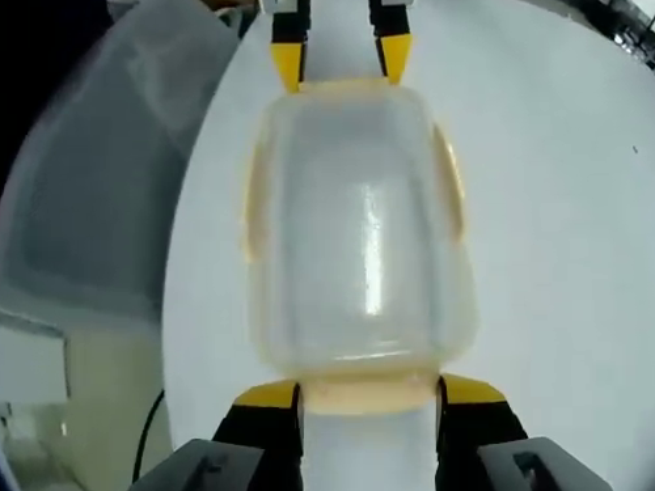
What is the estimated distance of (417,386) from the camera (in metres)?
0.11

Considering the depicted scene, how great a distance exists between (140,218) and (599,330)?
45.6 centimetres

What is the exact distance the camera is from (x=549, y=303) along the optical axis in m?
0.17

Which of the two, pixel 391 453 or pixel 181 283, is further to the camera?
pixel 181 283

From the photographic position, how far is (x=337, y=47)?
0.29 metres

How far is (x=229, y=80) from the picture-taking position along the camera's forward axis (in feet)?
0.98

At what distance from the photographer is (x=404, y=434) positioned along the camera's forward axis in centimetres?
16.2

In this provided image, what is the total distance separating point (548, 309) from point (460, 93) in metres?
0.24

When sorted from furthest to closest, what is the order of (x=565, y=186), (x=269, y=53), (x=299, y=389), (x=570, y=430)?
(x=269, y=53) > (x=565, y=186) > (x=570, y=430) > (x=299, y=389)

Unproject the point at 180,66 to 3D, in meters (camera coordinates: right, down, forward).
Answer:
(-0.204, -0.231, 0.271)

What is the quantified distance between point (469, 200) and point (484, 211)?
1.5cm

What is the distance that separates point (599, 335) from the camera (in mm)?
149

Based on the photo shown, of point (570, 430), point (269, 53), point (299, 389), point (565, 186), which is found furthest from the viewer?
point (269, 53)

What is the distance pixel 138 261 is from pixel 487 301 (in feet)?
1.02

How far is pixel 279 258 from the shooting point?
0.18 metres

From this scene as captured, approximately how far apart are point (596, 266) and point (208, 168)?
393 mm

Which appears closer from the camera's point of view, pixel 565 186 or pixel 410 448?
pixel 410 448

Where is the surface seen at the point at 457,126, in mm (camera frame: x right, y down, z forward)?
(123, -118, 231)

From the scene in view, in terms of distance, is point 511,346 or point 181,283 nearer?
point 511,346

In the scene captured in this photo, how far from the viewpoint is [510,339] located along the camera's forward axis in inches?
6.63

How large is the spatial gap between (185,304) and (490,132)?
0.33 metres

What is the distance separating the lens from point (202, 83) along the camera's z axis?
1.001 feet

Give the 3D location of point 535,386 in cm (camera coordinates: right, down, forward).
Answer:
(15.9, 11.4, 15.2)
